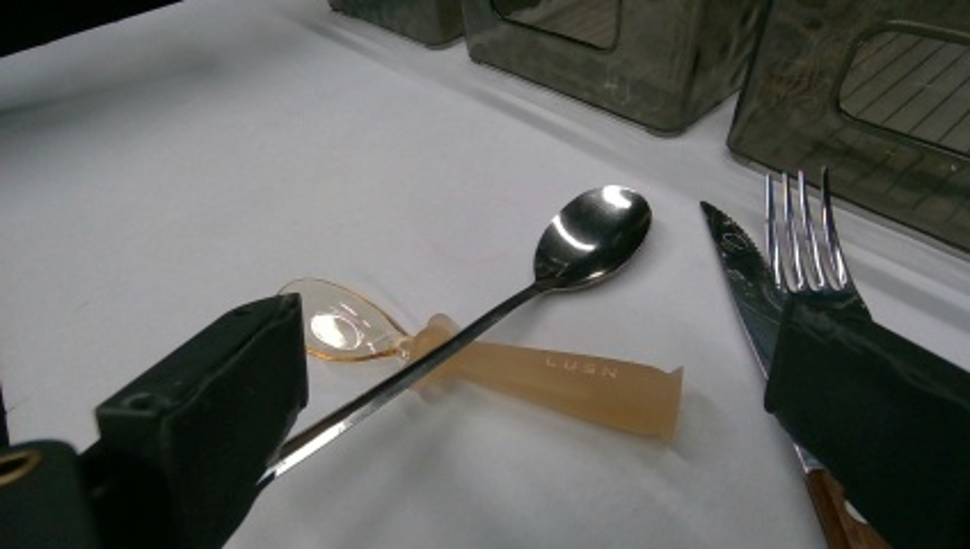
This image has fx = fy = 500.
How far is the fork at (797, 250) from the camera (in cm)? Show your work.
Actual size ≈ 2.4 cm
Edge pixels: (770, 259), (838, 239)
Size in the image = √((838 - 770)² + (259 - 239)²) = 71 px
Distance = focal length × actual size / size in the image = 500 × 2.4 / 71 = 16.9 cm
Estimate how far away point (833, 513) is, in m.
0.111
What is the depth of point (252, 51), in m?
0.364
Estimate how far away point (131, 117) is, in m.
0.316
